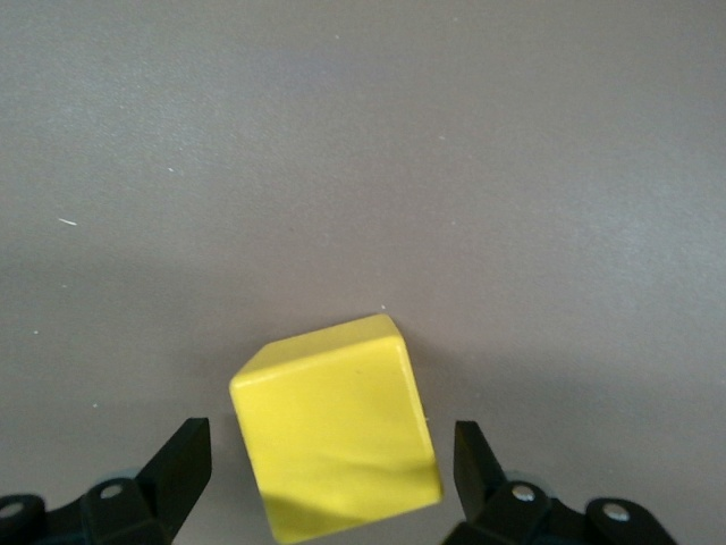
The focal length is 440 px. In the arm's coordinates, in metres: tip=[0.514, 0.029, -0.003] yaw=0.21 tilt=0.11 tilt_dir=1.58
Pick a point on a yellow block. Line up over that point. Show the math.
Yellow block: at (326, 400)
Going straight down, the gripper lands at: (336, 434)
Error right in the image: about -0.002 m
Error up in the image: about 0.026 m
Image right, in the arm's axes = (cos(yaw), sin(yaw)) = (cos(0.21), sin(0.21)) = (0.978, 0.208)
Image up, in the arm's axes = (-sin(yaw), cos(yaw)) = (-0.208, 0.978)
Move = error right * image right + error up * image up = -0.002 * (0.978, 0.208) + 0.026 * (-0.208, 0.978) = (-0.007, 0.025) m
Target = tip + move = (0.514, 0.029) + (-0.007, 0.025) = (0.507, 0.054) m
Distance to move = sqrt((-0.007)^2 + 0.025^2) = 0.026 m
Lined up before moving (within 0.02 m)? 0.026 >= 0.02, so no
